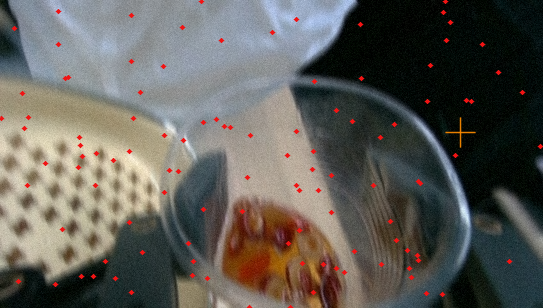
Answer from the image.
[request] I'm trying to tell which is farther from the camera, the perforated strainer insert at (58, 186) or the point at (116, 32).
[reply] the point at (116, 32)
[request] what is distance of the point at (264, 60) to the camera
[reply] about 0.196 m
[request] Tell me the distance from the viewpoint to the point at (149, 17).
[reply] about 0.172 m
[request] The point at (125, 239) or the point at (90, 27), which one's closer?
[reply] the point at (125, 239)
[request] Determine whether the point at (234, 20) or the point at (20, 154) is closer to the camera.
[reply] the point at (20, 154)
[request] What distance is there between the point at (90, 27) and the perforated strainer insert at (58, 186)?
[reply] about 0.107 m
